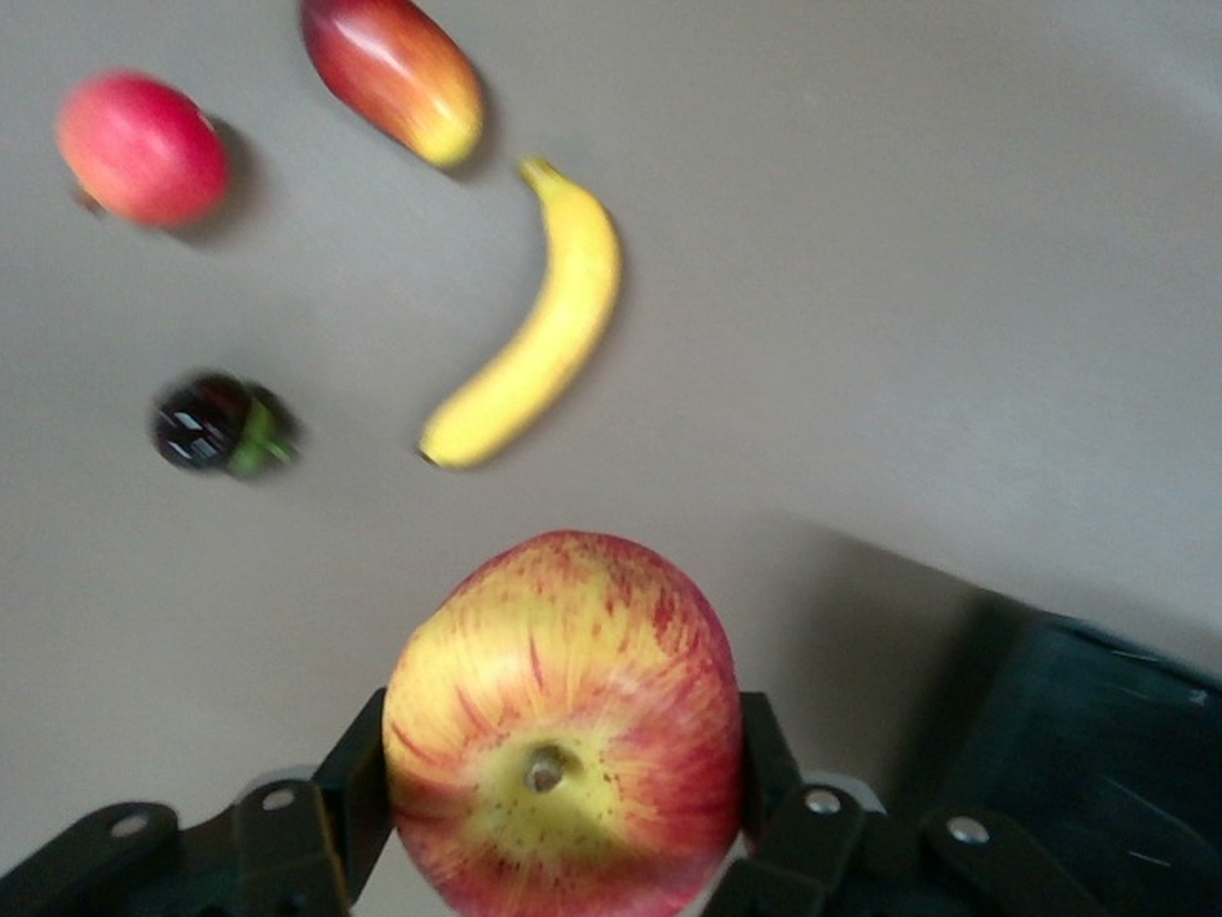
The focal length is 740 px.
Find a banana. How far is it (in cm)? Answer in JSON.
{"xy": [535, 346], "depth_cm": 42.2}
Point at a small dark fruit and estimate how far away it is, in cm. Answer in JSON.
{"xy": [210, 423], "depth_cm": 42.6}
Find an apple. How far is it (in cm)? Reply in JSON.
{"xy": [562, 717], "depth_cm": 11.8}
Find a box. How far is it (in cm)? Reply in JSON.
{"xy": [1089, 763], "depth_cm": 46.6}
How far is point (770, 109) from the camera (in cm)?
43.6
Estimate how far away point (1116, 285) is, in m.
0.437
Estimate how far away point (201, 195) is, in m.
0.426
